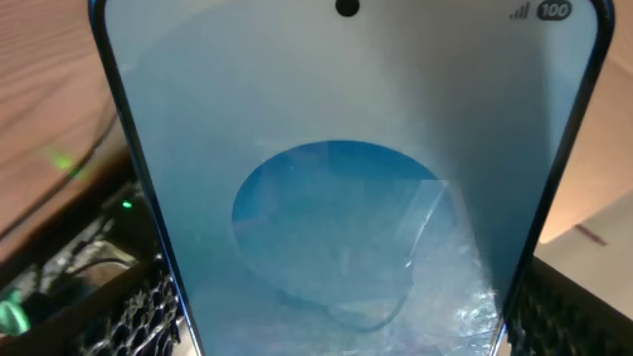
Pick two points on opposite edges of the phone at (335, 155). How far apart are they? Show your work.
Real size ≈ 7.9 cm
Edges: (132, 155), (568, 155)
Size in pixels = 568 − 132 = 436 px
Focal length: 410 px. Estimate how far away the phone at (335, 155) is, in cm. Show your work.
Depth = focal length × real size ÷ size in pixels = 410 × 7.9 ÷ 436 = 7.4 cm
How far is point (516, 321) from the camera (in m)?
0.09
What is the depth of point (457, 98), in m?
0.07
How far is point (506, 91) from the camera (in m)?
0.07
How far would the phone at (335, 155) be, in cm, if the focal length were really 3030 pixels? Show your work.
Depth = focal length × real size ÷ size in pixels = 3030 × 7.9 ÷ 436 = 54.9 cm
